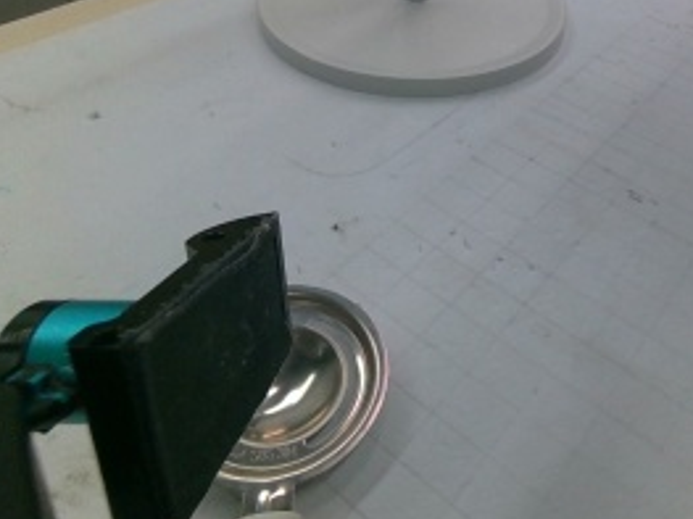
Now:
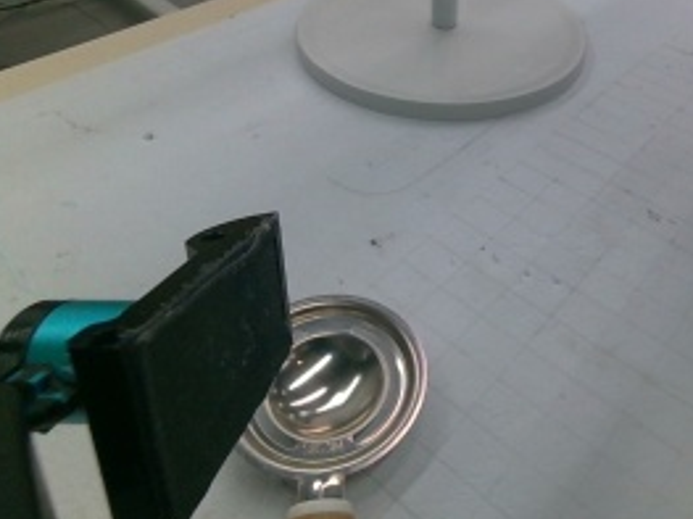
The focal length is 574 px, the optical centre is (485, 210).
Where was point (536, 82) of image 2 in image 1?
[512, 57]
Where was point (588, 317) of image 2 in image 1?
[565, 305]
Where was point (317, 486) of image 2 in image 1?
[264, 496]
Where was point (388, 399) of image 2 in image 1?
[346, 398]
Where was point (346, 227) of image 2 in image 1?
[306, 212]
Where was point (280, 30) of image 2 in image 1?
[241, 2]
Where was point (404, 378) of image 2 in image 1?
[364, 374]
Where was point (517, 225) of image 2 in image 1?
[490, 207]
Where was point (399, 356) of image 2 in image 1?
[359, 351]
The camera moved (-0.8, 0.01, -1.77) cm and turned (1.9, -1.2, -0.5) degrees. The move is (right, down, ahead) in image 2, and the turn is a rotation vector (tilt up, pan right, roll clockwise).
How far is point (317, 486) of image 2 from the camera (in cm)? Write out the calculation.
Match in image 1: (264, 496)
Lens distortion: small
Without the rotation = (264, 496) rotated by (-1.9, 1.2, 0.5) degrees = (271, 516)
Parallax in x = 271 - 317 = -46 px
Pixels from centre = 271 - 485 = -214 px
Depth = (focal length × move right - pixels from centre × move ahead) / parallax = (574 × (-0.8) - (-214) × (-1.77)) / (-46) = (-459.2 - 378.78) / (-46) = -837.98 / (-46) = 18.2 cm
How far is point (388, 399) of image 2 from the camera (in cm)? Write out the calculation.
Match in image 1: (346, 398)
Lens distortion: small
Without the rotation = (346, 398) rotated by (-1.9, 1.2, 0.5) degrees = (355, 417)
Parallax in x = 355 - 388 = -33 px
Pixels from centre = 355 - 485 = -130 px
Depth = (focal length × move right - pixels from centre × move ahead) / parallax = (574 × (-0.8) - (-130) × (-1.77)) / (-33) = (-459.2 - 230.1) / (-33) = -689.3 / (-33) = 20.9 cm
